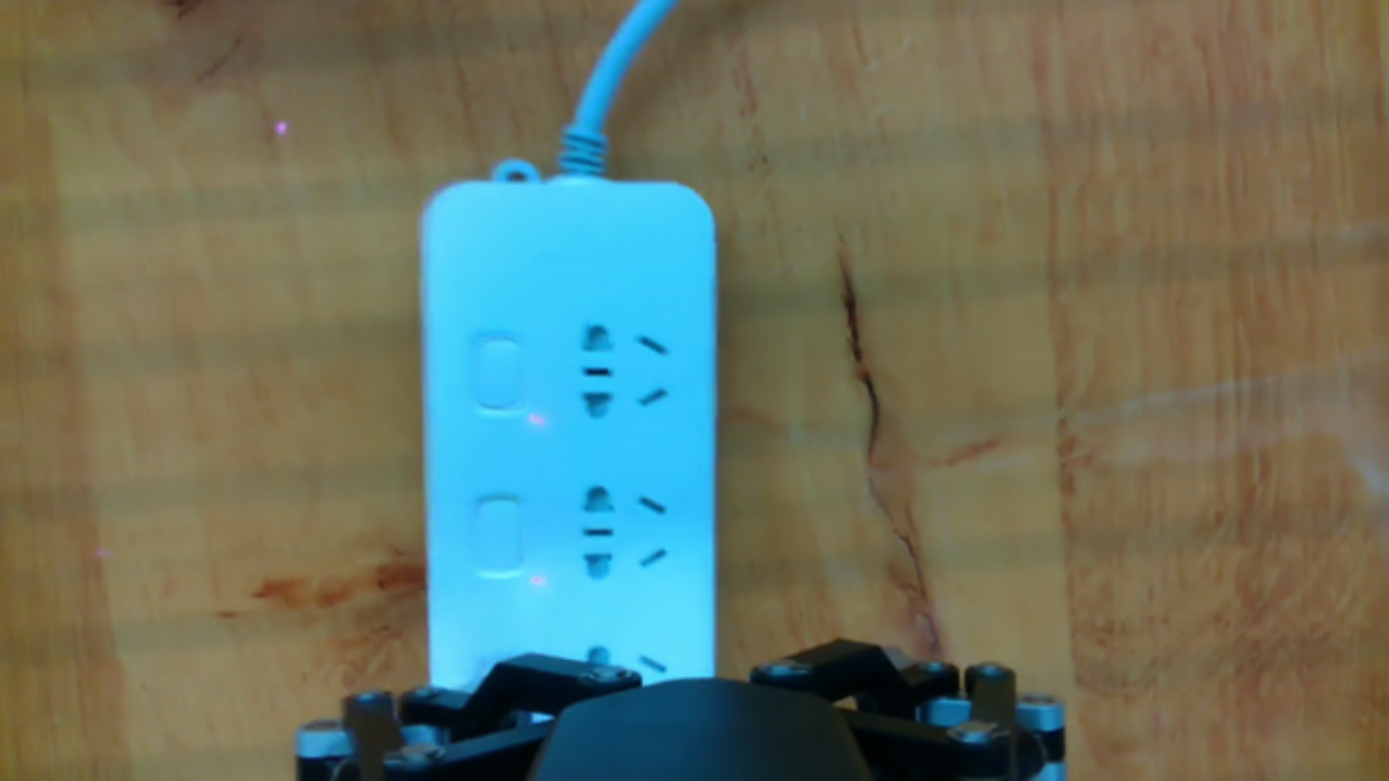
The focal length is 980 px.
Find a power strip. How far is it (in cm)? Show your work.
Position in the image: (571, 261)
Opposite edges: (426, 427), (715, 427)
Span in pixels = 715 − 426 = 289 px
True span ≈ 7.4 cm
Depth = focal length × true span ÷ span in pixels = 980 × 7.4 ÷ 289 = 25.1 cm
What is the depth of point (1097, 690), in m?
0.30
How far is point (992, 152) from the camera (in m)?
0.28
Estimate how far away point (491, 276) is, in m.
0.25
